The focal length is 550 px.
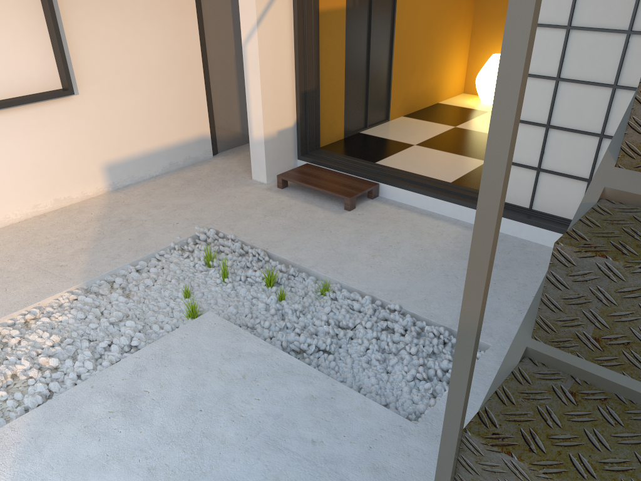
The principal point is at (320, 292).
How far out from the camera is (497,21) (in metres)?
5.72

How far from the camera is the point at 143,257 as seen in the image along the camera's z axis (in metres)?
3.33

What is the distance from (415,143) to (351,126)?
0.61 metres

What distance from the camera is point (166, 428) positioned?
6.80 feet

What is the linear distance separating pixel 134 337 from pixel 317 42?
8.95ft

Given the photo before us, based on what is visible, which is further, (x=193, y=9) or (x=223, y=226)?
(x=193, y=9)

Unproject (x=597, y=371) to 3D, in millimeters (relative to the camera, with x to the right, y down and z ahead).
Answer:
(451, 127, 899)

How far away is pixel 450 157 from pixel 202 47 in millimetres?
2174

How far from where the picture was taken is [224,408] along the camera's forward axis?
216 cm

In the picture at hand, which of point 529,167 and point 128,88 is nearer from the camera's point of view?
point 529,167

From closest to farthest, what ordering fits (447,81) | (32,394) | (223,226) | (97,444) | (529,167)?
(97,444)
(32,394)
(529,167)
(223,226)
(447,81)

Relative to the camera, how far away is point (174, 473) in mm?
1895

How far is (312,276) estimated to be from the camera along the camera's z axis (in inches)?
126

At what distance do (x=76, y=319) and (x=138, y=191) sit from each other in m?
1.67

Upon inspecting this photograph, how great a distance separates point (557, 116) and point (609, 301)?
8.82 ft

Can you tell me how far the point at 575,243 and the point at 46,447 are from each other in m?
1.90

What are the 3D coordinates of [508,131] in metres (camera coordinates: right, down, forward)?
(0.20, -0.17, 0.58)

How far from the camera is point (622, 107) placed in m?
2.93

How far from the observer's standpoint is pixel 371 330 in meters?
2.66

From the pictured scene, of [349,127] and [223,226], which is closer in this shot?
[223,226]

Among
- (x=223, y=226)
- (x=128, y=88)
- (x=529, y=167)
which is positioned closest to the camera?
(x=529, y=167)

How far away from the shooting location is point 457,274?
3131mm

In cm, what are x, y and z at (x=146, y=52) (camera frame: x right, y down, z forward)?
(-128, -176, 405)
